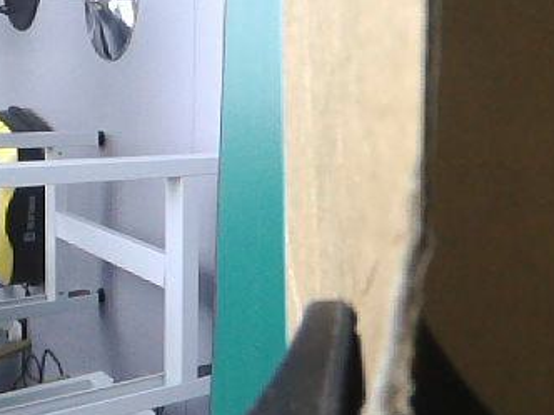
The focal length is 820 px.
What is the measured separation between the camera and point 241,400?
63.5 cm

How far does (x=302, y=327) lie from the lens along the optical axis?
107 mm

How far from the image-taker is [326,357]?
0.322 ft

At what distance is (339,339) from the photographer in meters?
0.103

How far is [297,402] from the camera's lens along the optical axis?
0.089 m

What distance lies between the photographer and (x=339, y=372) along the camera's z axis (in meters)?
0.095
